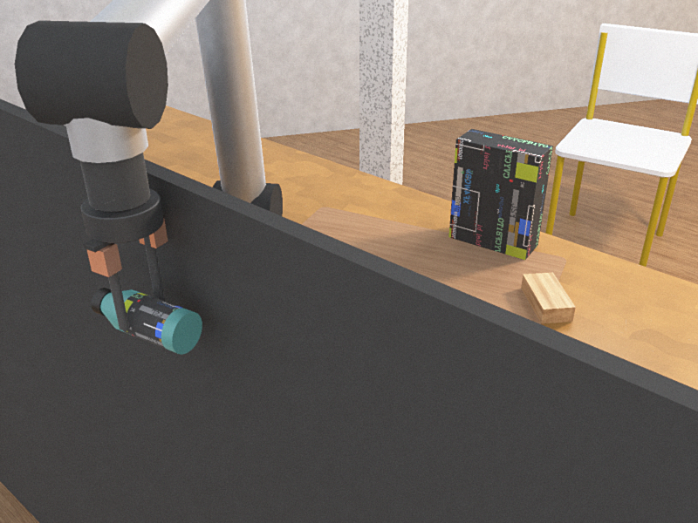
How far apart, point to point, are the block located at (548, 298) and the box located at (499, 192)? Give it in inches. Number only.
9.1
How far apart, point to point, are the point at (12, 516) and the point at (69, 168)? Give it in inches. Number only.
53.2
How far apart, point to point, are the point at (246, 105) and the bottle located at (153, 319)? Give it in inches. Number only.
15.8
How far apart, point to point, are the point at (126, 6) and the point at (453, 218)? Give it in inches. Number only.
32.2
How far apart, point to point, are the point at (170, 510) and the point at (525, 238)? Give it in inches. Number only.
30.2
